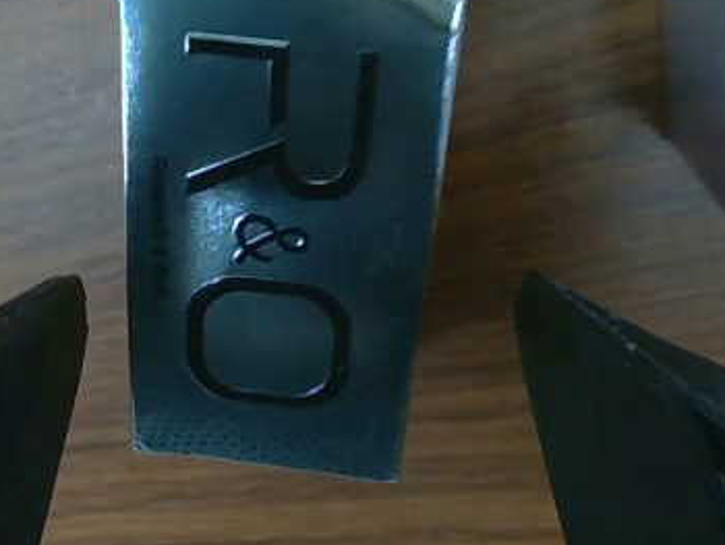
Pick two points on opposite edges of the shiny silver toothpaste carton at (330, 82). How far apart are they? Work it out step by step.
Physical span ≈ 4.5 cm
Edges: (125, 82), (452, 82)
Apparent span = 452 - 125 = 327 px
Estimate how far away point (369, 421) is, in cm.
13.2
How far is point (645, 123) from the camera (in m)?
0.15
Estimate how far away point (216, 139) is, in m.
0.12
